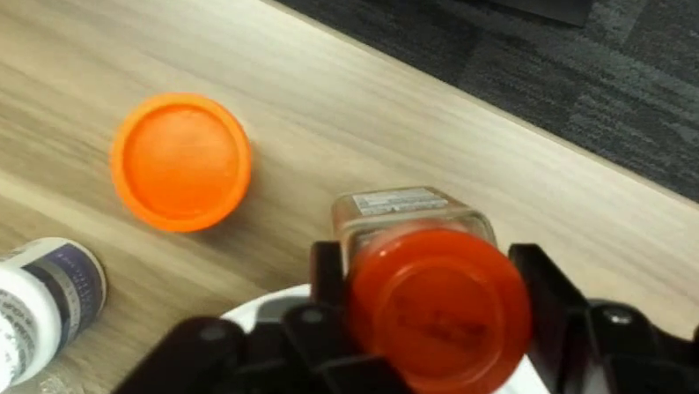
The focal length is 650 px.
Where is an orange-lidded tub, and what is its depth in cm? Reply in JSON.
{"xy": [182, 161], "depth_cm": 24.0}
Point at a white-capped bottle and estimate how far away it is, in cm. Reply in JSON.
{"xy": [8, 322], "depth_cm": 21.8}
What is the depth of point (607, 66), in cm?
134.0
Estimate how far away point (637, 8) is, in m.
1.326
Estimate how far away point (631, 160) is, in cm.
136.3
